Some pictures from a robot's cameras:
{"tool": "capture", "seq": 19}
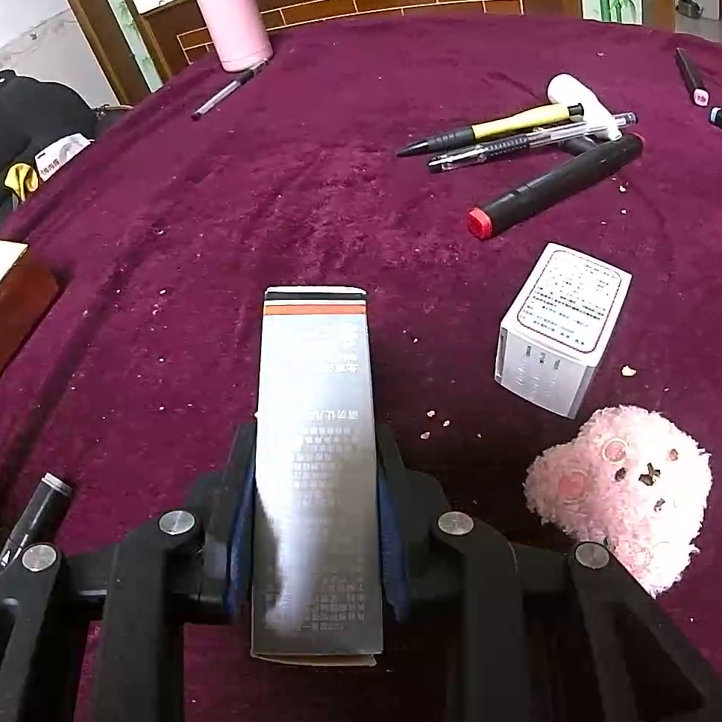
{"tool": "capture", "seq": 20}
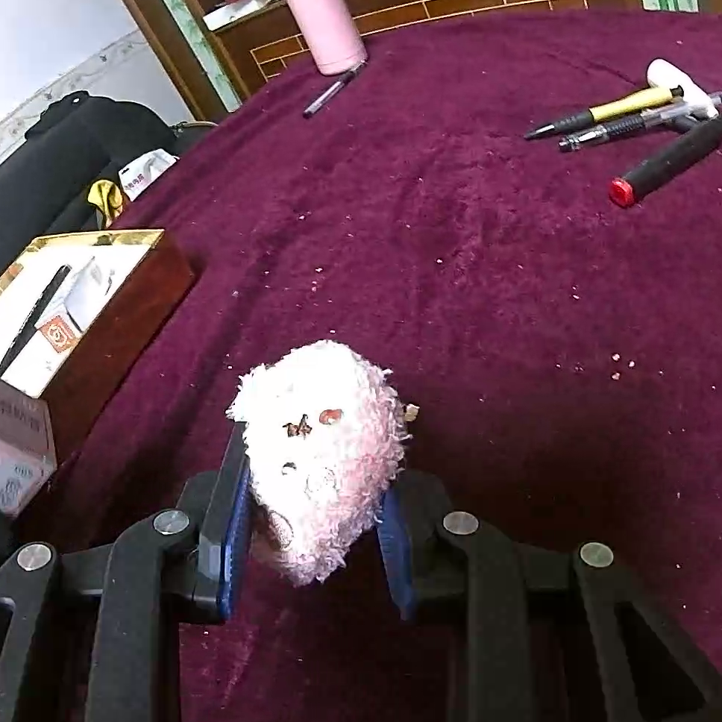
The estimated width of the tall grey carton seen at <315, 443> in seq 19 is 27 mm.
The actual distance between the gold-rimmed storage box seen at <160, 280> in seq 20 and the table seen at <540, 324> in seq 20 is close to 220 mm.
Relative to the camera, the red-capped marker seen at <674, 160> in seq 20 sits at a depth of 183 mm.
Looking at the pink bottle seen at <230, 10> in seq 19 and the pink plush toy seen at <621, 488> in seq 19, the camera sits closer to the pink plush toy.
